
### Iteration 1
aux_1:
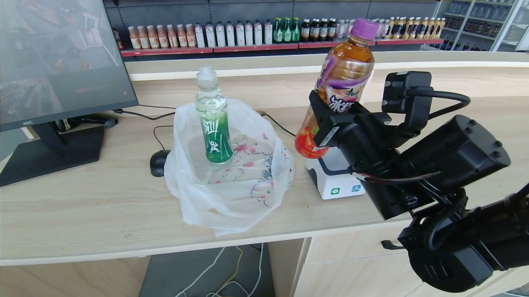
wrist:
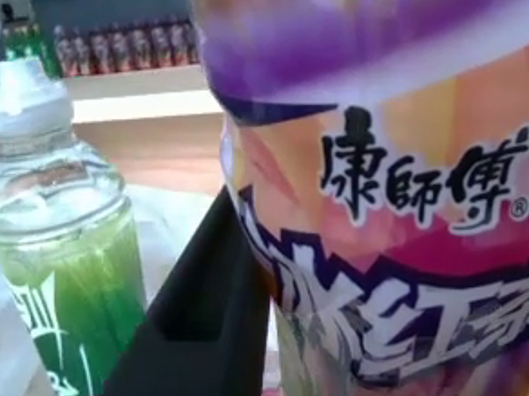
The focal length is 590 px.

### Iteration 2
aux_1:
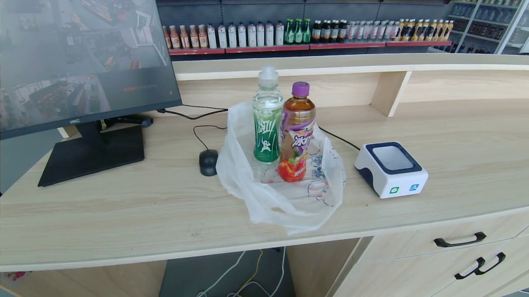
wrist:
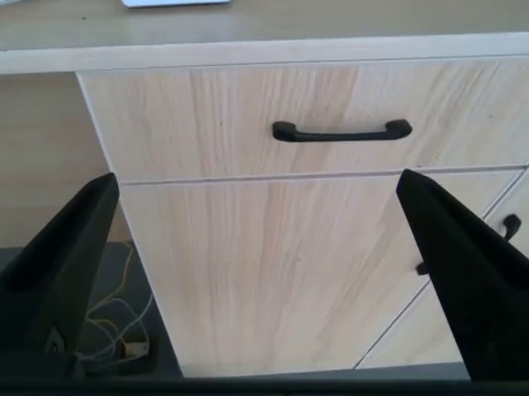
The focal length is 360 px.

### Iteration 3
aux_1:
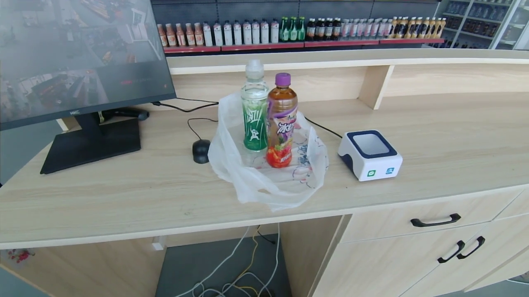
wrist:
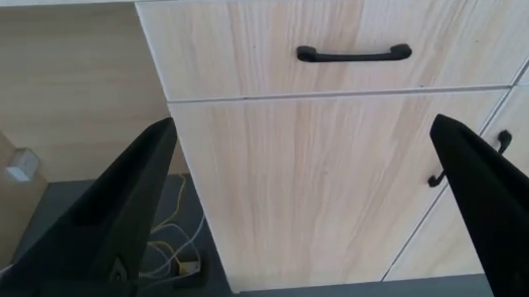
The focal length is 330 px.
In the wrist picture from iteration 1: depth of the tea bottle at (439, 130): 2.4in
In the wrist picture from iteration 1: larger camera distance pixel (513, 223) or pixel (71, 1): Pixel (71, 1)
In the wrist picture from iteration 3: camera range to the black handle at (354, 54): 14.5in
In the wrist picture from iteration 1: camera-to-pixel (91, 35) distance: 76.2in
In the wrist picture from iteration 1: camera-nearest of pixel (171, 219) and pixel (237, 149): Pixel (237, 149)
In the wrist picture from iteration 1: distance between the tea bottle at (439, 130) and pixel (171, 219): 12.0in
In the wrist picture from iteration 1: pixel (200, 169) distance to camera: 23.7in
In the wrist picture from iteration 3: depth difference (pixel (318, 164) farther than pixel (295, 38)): 8.7in
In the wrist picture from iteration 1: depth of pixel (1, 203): 11.3in
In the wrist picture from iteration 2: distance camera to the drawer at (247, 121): 13.1in
